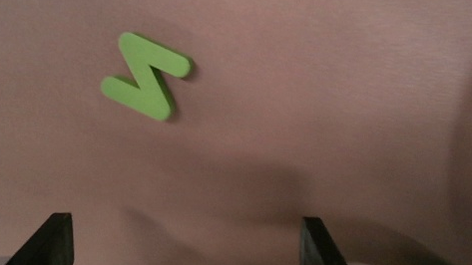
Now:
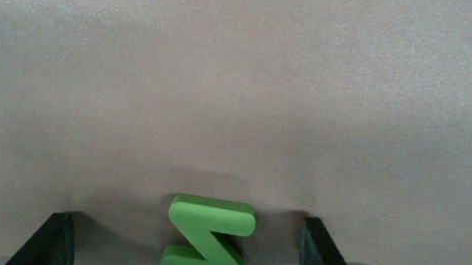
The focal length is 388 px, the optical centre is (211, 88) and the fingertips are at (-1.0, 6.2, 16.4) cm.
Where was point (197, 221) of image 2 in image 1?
[141, 53]
